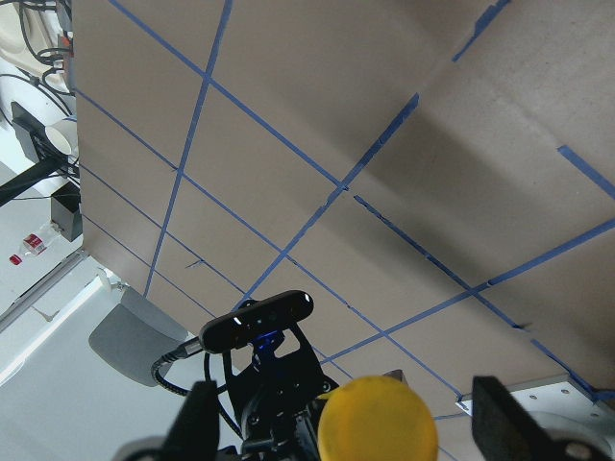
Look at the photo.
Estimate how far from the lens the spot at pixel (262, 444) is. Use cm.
24.4

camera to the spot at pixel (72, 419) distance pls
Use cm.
199.1

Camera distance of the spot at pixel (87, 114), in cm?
83.5

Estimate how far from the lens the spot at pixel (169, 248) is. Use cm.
105.2

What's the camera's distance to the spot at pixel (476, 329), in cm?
68.6

